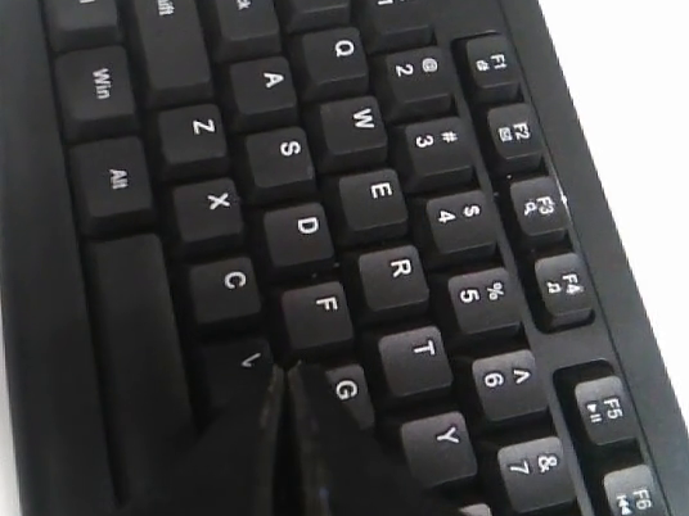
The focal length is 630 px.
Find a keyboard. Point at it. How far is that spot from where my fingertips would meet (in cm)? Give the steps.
Where the fingertips would meet: pixel (284, 443), depth ≈ 12.0 cm
Keyboard: pixel (253, 176), depth ≈ 14.7 cm
Ahead = object depth − fingertip depth = 14.7 − 12.0 = 2.7 cm
Right of the fingertips ≈ -0.7 cm
Down from the fingertips ≈ -5.5 cm
Straight-line distance = √(ahead² + right² + down²) = √(2.7² + (-0.7)² + (-5.5)²) = 6.2 cm
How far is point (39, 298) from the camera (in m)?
0.142
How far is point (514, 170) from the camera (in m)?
0.153
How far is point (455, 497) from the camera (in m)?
0.135
